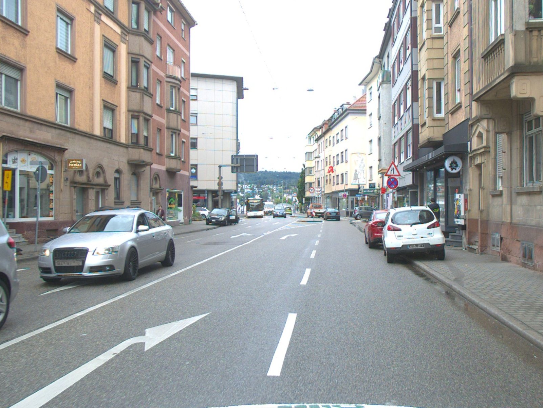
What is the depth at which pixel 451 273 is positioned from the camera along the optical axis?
12.4 metres

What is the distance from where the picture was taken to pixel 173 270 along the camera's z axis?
13601 millimetres

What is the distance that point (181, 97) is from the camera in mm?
44547

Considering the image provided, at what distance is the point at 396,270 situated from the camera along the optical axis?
1380 cm

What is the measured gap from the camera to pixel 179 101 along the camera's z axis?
42.0 metres

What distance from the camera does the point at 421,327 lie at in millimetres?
7206

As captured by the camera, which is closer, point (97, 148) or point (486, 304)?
point (486, 304)

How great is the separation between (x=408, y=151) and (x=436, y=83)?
31.5ft

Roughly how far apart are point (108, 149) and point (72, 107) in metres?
4.14

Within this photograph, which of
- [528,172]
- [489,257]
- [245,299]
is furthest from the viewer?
[489,257]

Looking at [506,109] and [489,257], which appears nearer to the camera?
[506,109]

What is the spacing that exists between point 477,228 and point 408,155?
1454 cm

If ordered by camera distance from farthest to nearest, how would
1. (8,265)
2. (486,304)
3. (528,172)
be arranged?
1. (528,172)
2. (486,304)
3. (8,265)

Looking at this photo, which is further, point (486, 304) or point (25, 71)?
point (25, 71)

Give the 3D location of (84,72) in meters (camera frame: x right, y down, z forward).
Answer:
(-9.16, -6.13, 27.22)

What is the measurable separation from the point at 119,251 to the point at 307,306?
14.9ft

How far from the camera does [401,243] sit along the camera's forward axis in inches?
606

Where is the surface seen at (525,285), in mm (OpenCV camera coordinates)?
(4771, 1463, 10130)

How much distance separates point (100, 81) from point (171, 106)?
13.9m

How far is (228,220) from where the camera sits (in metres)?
49.1

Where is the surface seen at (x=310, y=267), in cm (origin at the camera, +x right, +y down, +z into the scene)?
(103, 158, 1445)

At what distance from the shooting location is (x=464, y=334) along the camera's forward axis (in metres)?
6.84

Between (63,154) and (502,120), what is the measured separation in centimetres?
1895
